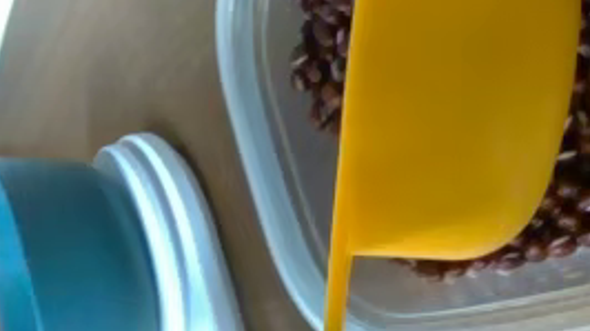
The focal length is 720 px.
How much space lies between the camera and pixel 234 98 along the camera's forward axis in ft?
0.666

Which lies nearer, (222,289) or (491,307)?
(491,307)

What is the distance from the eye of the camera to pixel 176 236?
401mm

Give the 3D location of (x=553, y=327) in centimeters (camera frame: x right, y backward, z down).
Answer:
(4.3, -11.9, 2.7)

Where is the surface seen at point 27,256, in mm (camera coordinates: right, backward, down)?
(-127, -358, 43)

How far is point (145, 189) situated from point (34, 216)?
62 millimetres

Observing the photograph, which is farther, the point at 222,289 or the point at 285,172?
the point at 222,289

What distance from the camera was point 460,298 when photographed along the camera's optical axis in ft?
0.552

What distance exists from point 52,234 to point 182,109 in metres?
0.110

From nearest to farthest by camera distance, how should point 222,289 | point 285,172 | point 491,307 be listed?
point 491,307 < point 285,172 < point 222,289

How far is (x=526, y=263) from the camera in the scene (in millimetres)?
169

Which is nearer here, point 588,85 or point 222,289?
point 588,85

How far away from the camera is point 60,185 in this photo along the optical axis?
0.395m

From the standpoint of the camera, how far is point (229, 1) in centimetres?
19.5

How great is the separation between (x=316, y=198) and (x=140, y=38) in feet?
1.033

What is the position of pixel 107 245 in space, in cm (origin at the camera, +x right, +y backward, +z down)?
(-9.7, -38.7, 4.1)

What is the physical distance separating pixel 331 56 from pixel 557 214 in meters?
0.073

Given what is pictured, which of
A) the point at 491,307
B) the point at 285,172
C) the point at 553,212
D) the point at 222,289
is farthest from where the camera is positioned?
the point at 222,289

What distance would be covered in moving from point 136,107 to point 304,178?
332 mm

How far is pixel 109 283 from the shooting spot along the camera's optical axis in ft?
1.247

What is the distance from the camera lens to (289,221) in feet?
0.643

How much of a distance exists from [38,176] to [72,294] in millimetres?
69

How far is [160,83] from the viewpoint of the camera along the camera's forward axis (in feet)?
1.521
